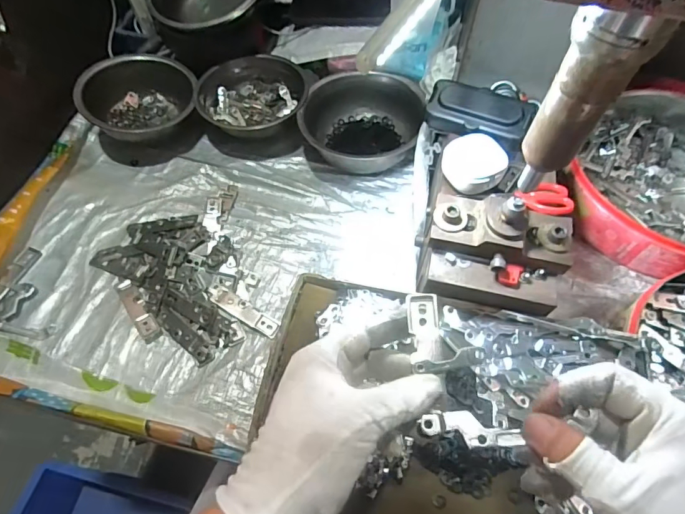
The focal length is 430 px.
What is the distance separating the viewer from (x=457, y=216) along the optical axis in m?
0.376

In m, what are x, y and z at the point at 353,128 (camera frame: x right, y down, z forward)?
(0.015, -0.179, 0.603)

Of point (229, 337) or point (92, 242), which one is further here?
point (92, 242)

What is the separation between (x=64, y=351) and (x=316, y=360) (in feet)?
1.083

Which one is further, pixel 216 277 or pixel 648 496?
pixel 216 277

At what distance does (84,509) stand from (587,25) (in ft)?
3.939

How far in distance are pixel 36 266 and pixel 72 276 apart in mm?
46

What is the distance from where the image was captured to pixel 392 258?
19.67 inches

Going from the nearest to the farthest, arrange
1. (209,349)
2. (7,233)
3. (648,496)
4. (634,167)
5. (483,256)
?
(648,496)
(483,256)
(209,349)
(7,233)
(634,167)

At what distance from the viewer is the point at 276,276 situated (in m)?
0.492

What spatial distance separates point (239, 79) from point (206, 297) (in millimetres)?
328

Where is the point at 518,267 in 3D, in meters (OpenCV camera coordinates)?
(0.150, 0.009, 0.369)

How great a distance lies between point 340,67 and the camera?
58.4 cm

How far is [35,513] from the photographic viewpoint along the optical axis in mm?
828

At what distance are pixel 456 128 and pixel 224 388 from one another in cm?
35.2

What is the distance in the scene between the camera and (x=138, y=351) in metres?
0.445

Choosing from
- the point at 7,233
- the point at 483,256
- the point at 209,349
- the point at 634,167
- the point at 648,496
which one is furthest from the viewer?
the point at 634,167

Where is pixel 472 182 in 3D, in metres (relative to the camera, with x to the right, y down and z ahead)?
(0.121, -0.070, 0.403)

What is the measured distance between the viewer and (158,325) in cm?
45.4

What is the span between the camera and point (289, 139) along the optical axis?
1.940 feet

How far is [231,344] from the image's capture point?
0.450 m

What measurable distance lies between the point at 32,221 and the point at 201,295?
23.8cm

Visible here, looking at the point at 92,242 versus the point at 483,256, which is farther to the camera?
the point at 92,242
